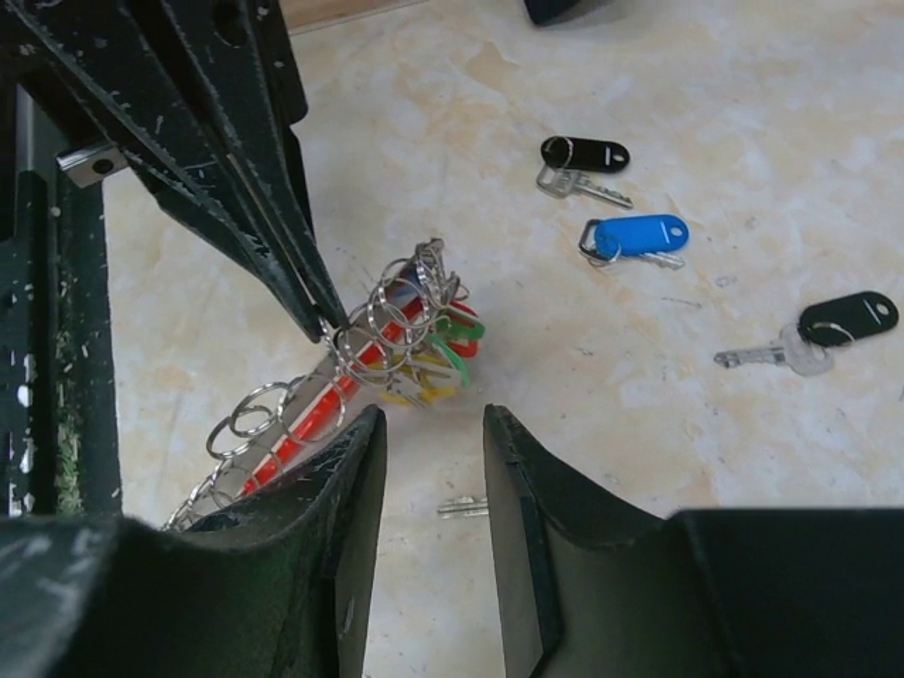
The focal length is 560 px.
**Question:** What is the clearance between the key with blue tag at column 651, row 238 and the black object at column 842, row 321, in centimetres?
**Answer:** Roughly 5.9 cm.

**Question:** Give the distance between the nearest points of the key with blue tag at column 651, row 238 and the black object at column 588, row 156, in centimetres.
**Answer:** Roughly 3.1 cm.

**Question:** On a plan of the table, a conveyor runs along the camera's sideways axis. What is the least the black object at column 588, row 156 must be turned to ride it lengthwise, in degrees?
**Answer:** Roughly 5 degrees.

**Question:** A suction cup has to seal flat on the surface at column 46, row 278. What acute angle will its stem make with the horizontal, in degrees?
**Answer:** Roughly 6 degrees.

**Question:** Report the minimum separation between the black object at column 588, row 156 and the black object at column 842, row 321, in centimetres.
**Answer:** Roughly 11.6 cm.

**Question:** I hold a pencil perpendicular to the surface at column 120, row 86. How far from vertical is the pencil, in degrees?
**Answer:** Roughly 56 degrees.

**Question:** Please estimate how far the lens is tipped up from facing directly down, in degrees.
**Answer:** Roughly 22 degrees.

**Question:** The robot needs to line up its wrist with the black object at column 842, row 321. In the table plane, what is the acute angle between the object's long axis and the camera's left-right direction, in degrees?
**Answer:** Roughly 18 degrees.

